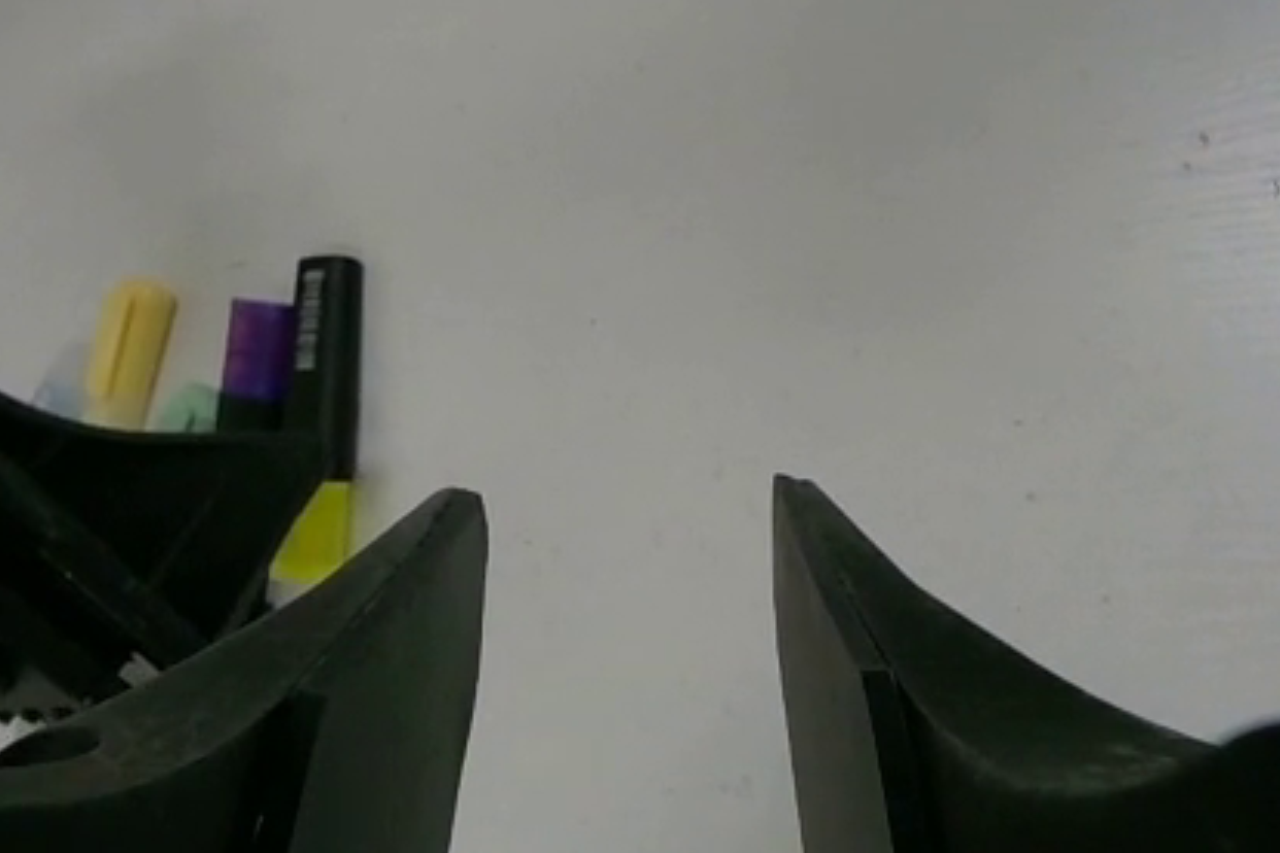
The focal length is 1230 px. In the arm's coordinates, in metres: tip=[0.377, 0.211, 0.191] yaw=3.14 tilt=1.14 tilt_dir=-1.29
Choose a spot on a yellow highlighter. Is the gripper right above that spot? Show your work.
Yellow highlighter: pixel (140, 313)
Where the gripper would land: (1010, 538)
Offset right in the picture: about -0.300 m
Offset up in the picture: about 0.088 m
Picture right, in the arm's axes = (cos(yaw), sin(yaw)) = (cos(3.14), sin(3.14)) = (-1.000, 0.002)
Picture up, in the arm's axes = (-sin(yaw), cos(yaw)) = (-0.002, -1.000)
Move = offset right * picture right + offset up * picture up = -0.300 * (-1.000, 0.002) + 0.088 * (-0.002, -1.000) = (0.300, -0.089) m
Target = tip + move = (0.377, 0.211) + (0.300, -0.089) = (0.677, 0.122) m
Length of the move = sqrt(0.300^2 + (-0.089)^2) = 0.313 m
Lined up (within 0.02 m)? 0.313 >= 0.02, so no
